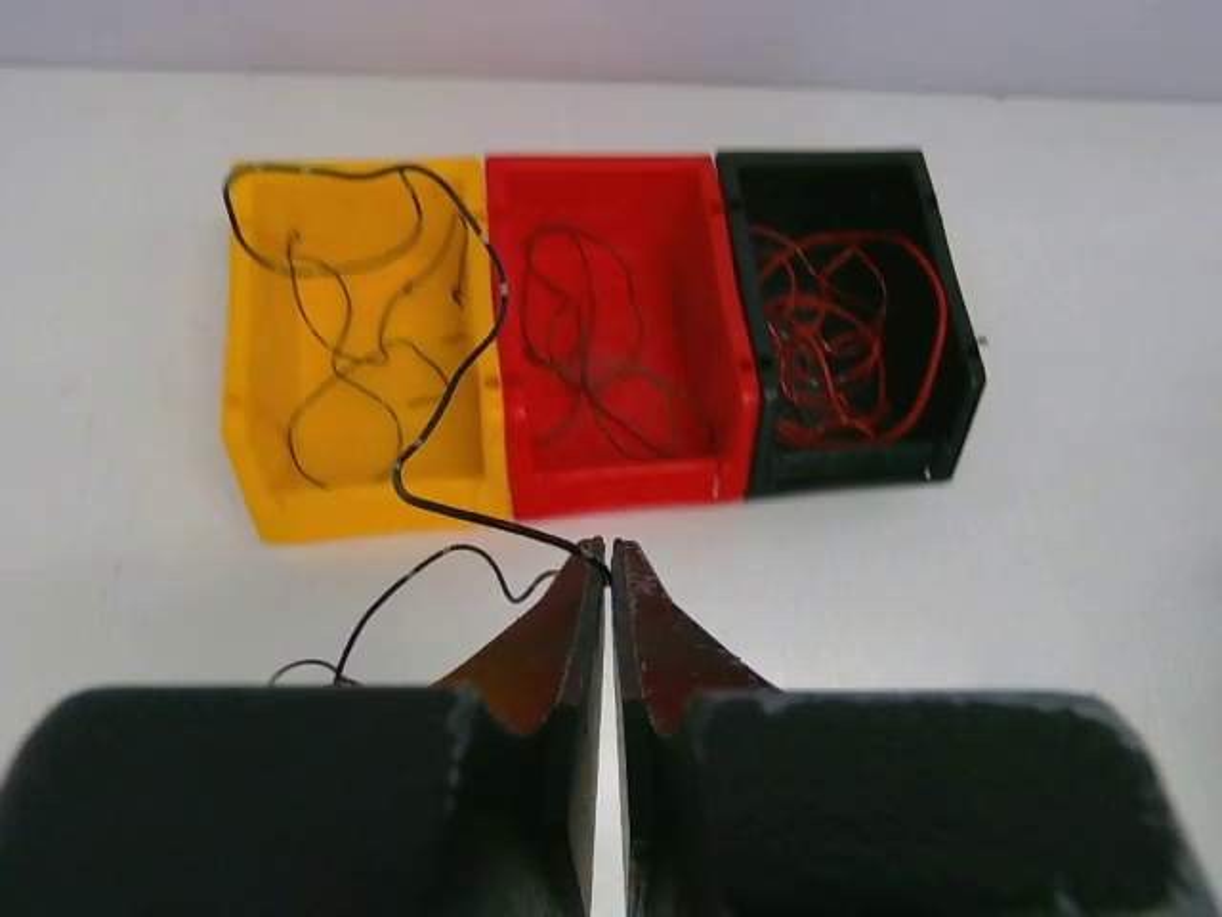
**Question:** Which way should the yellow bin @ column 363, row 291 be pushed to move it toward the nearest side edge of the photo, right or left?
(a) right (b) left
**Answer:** b

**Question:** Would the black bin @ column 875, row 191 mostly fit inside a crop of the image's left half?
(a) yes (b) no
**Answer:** b

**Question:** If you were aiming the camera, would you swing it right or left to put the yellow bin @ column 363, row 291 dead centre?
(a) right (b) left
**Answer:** b

